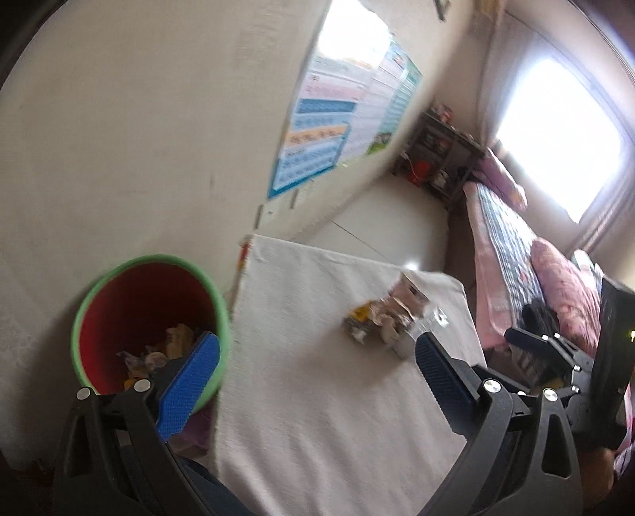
- depth of the pink bed near (516, 262) relative to pixel (493, 347), how much more
Tell me briefly.
- Close to 0.266 meters.
- Is pixel (492, 268) more remote from the camera than pixel (174, 108)?
- yes
- How far is pixel (389, 180) from where the picture was taken? Tell me briefly.
- Around 2.036 meters.
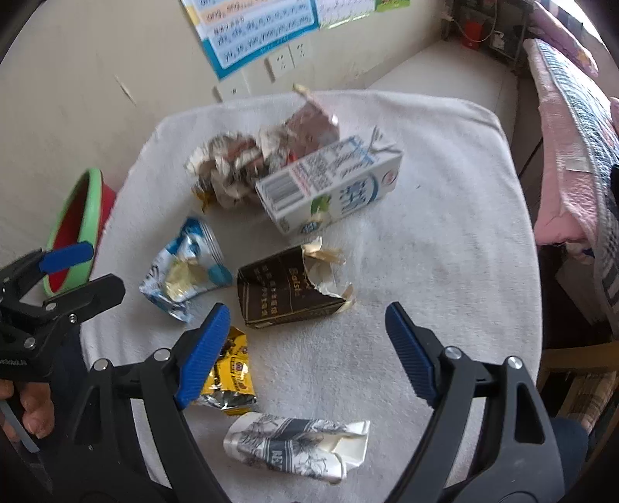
- Is the torn box near (286, 290) more remote from the camera than pixel (382, 195)?
- no
- How far is the cloth near (445, 271) from where the picture was taken? Tell me briefly.
- Around 0.172 meters.
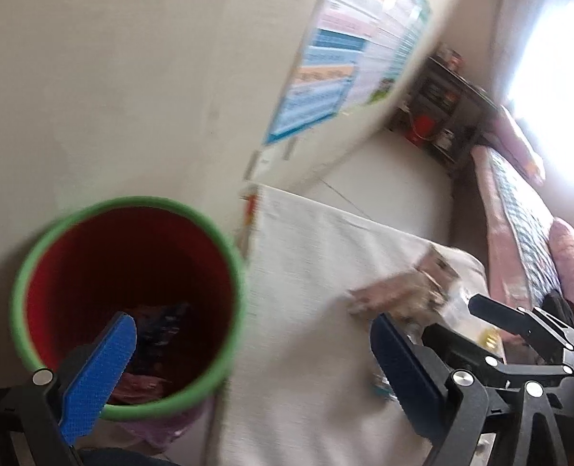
- Is pixel (93, 304) more remote from the camera than pixel (448, 242)?
- no
- How far is the white cloth near (301, 296) from where the picture was taken? Tell me briefly.
- Around 0.353 meters.
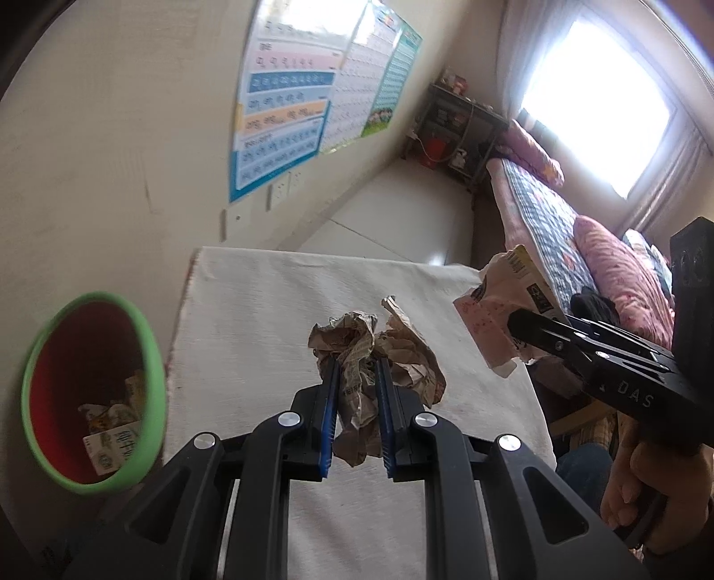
- Is the crumpled brown paper wad near (379, 352) more remote from the camera than the white towel-covered table near (267, 312)?
- no
- How far is pixel (458, 102) from where the picture was taken? Tell me briefly.
- Around 1.695 meters.
